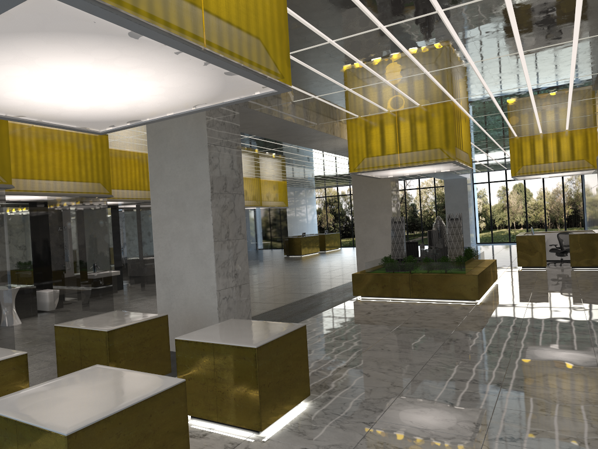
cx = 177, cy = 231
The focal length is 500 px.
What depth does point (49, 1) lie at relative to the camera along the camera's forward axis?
3.17 meters

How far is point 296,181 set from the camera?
129ft

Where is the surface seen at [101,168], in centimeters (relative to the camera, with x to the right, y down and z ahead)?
(-248, -207, 1629)

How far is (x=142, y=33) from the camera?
12.2ft

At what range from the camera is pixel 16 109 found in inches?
226

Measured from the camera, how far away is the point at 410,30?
28.6ft

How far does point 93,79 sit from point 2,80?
0.85 m

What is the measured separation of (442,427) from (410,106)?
36.6 feet

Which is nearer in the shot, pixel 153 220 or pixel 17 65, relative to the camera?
pixel 17 65

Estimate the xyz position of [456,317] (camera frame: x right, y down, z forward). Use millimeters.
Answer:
(7144, 2178, 12774)

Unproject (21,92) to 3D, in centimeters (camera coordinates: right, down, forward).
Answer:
(-159, -143, 509)

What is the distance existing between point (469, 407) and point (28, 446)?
5.90m

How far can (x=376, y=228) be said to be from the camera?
70.5 feet

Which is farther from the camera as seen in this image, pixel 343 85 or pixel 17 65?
pixel 343 85

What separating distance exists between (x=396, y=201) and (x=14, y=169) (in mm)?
16204

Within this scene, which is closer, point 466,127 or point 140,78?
point 140,78

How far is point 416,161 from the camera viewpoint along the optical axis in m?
15.0

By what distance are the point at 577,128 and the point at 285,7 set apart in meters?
21.8

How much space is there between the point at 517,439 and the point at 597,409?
5.58 ft

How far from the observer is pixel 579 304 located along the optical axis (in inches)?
529

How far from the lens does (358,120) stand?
16.0m

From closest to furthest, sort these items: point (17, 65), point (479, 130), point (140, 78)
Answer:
point (17, 65) → point (140, 78) → point (479, 130)

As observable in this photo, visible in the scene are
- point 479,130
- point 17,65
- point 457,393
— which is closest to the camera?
point 17,65
